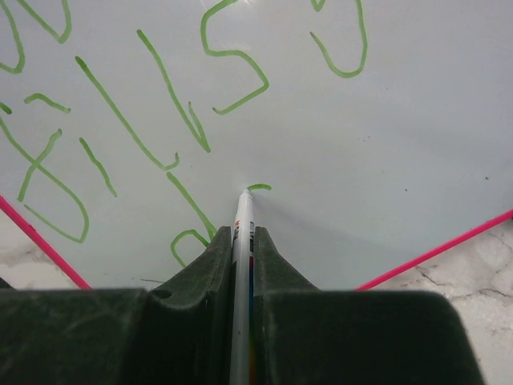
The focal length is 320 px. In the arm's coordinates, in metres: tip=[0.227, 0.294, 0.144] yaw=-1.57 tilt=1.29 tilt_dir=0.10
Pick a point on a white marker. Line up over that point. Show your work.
White marker: pixel (244, 226)
Going straight down, the gripper lands at: (245, 236)
Error right in the image ≈ 0.001 m
Error up in the image ≈ 0.004 m
Image right, in the arm's axes = (cos(yaw), sin(yaw)) = (cos(-1.57), sin(-1.57)) = (0.001, -1.000)
Image up, in the arm's axes = (-sin(yaw), cos(yaw)) = (1.000, 0.001)
Move = error right × image right + error up × image up = 0.001 × (0.001, -1.000) + 0.004 × (1.000, 0.001) = (0.004, -0.001) m
New position = tip + move = (0.227, 0.294) + (0.004, -0.001) = (0.231, 0.293) m
Distance to move = √(0.004² + (-0.001)²) = 0.004 m
Lined up already (within 0.02 m)? 0.004 < 0.02, so yes
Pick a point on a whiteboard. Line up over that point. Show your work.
Whiteboard: pixel (147, 108)
Going straight down, the gripper lands at: (245, 236)
Error right in the image ≈ -0.048 m
Error up in the image ≈ 0.069 m
Image right, in the arm's axes = (cos(yaw), sin(yaw)) = (cos(-1.57), sin(-1.57)) = (0.001, -1.000)
Image up, in the arm's axes = (-sin(yaw), cos(yaw)) = (1.000, 0.001)
Move = error right × image right + error up × image up = -0.048 × (0.001, -1.000) + 0.069 × (1.000, 0.001) = (0.069, 0.048) m
New position = tip + move = (0.227, 0.294) + (0.069, 0.048) = (0.296, 0.342) m
Distance to move = √(0.069² + 0.048²) = 0.084 m
Lined up already (within 0.02 m)? 0.084 ≥ 0.02, so no
